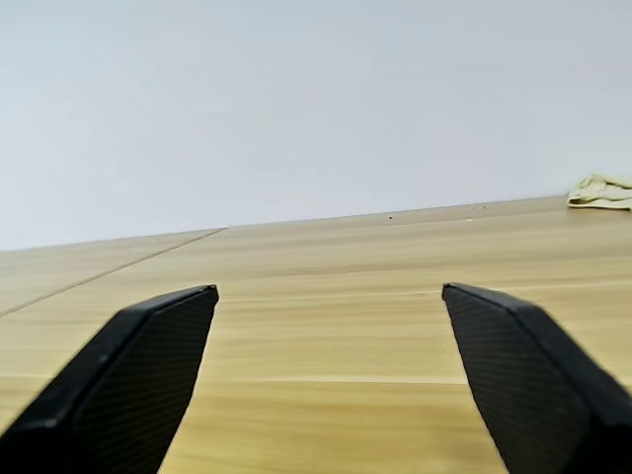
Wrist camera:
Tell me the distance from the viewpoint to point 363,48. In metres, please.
0.518

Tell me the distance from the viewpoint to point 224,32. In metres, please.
0.540

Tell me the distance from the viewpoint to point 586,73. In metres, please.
0.483

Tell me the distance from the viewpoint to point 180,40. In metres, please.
0.556

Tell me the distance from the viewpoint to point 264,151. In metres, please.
0.606

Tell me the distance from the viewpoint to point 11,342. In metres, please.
0.274

